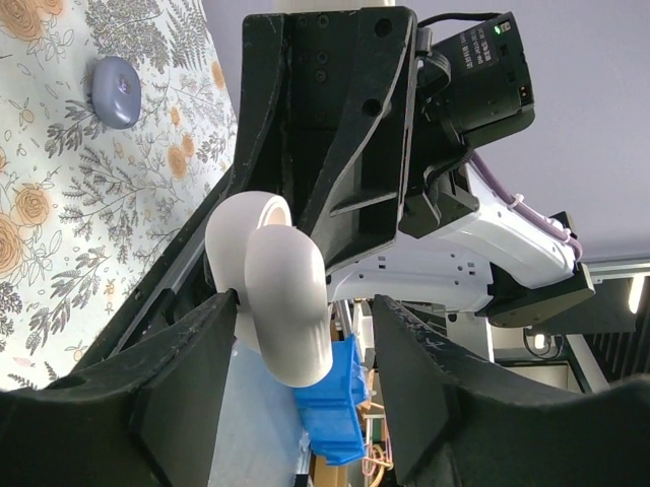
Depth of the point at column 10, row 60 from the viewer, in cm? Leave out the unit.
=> 29.1
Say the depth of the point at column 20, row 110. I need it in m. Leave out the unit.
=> 0.295
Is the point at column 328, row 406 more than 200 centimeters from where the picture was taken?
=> no
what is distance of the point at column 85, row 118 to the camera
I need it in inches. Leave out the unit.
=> 14.1
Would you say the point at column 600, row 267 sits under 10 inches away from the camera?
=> no
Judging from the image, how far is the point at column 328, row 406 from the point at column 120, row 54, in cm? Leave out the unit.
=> 67.6
